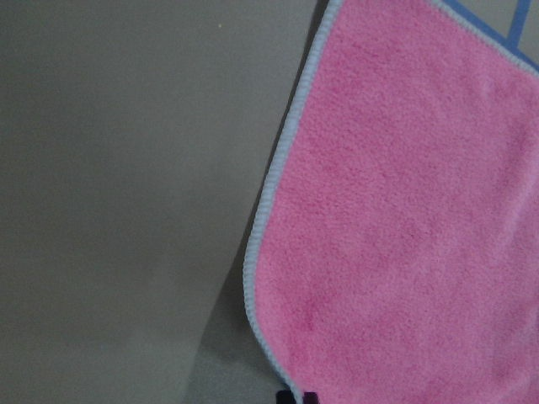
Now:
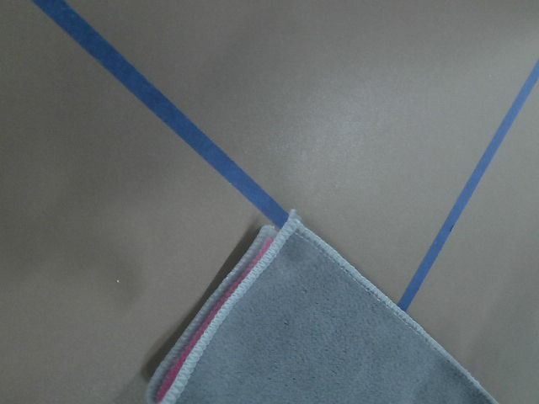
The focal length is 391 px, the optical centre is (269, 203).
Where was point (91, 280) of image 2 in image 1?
[193, 33]
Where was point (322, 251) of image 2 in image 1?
out of view
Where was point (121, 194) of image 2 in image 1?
out of view
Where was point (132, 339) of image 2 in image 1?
[252, 93]
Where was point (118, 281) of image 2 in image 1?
[220, 31]
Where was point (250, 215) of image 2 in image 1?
out of view
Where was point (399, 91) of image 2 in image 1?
out of view
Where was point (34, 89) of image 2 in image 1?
out of view
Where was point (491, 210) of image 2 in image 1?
out of view
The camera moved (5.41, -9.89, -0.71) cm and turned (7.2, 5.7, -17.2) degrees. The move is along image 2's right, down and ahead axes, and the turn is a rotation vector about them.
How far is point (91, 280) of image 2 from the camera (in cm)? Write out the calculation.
Same point in image 1: (193, 33)
Lens distortion: small
Without the rotation = (193, 33) rotated by (-7.2, -5.7, 17.2) degrees = (202, 66)
Shift in y = 66 − 280 = -214 px
Pixels from centre = 66 − 203 = -137 px
Depth = (focal length × move down − pixels from centre × move ahead) ÷ shift = (391 × (-9.89) − (-137) × (-0.71)) ÷ (-214) = (-3866.99 − 97.27) ÷ (-214) = -3964.26 ÷ (-214) = 18.5 cm
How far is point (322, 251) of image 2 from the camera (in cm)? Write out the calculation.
Same point in image 1: out of view, so can't triangulate
Depth ≈ 23.1 cm
